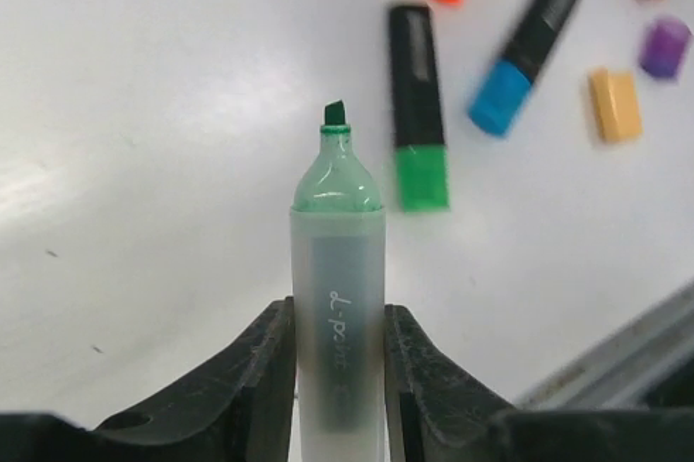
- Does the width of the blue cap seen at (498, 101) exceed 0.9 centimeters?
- yes
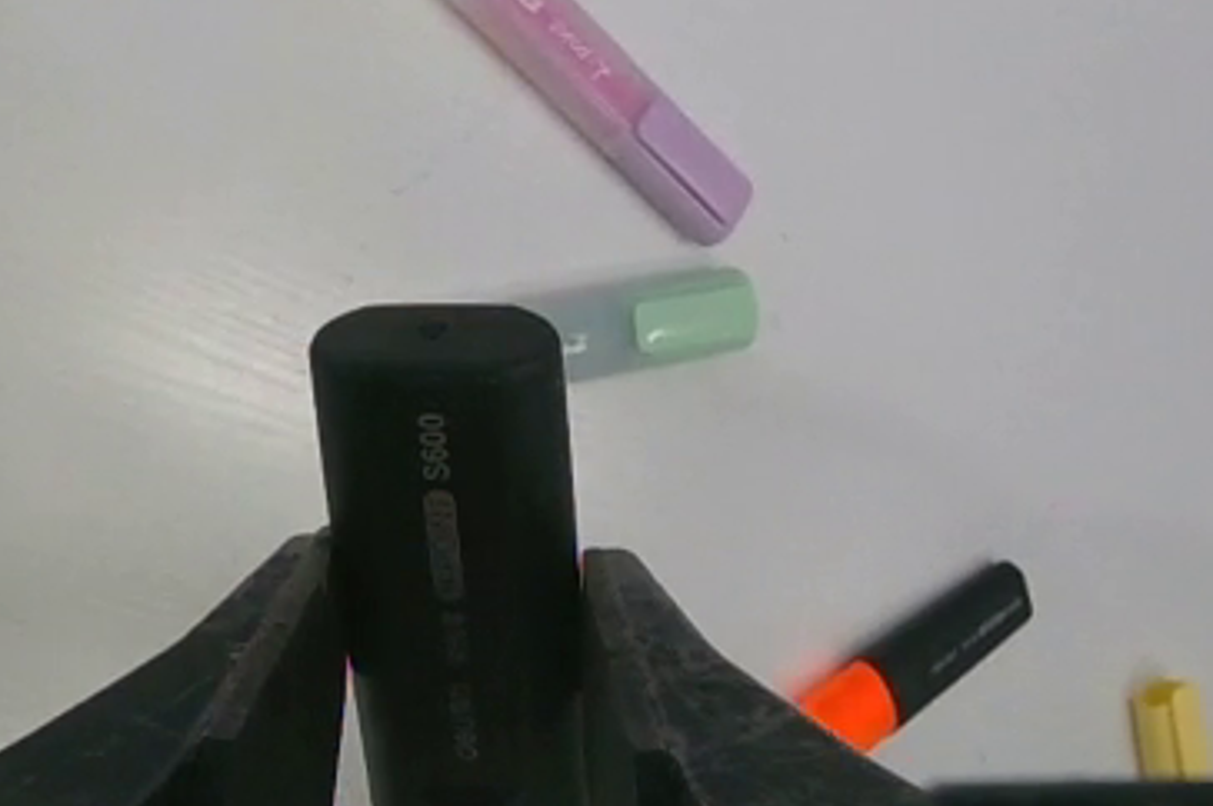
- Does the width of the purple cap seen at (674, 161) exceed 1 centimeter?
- yes
